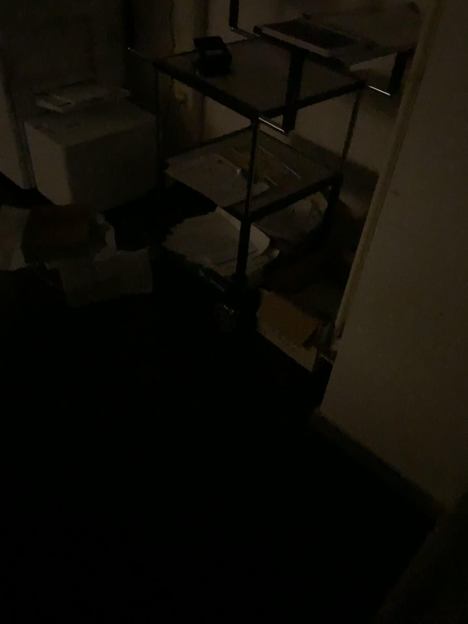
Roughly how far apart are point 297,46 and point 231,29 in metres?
1.23

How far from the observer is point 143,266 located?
2.33 m

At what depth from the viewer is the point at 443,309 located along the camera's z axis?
1204mm

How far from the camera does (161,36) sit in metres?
2.57

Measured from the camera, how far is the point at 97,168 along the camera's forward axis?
2.45m

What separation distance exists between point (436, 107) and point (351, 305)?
23.3 inches

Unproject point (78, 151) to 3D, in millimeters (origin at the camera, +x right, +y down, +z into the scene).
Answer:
(-700, -697, 2348)

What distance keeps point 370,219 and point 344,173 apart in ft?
3.05

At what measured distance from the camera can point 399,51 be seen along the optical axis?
4.38 feet

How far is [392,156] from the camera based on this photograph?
1.22 m

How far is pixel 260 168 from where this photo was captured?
1921 mm

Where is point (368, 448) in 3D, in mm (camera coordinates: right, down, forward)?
(430, 456, 1657)

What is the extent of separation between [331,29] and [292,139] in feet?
2.44

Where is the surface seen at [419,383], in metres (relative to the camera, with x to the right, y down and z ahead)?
(0.49, 0.20, 1.36)

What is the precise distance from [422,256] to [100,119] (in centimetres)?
185

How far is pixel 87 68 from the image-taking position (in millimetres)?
2561

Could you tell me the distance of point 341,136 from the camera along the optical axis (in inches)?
84.0
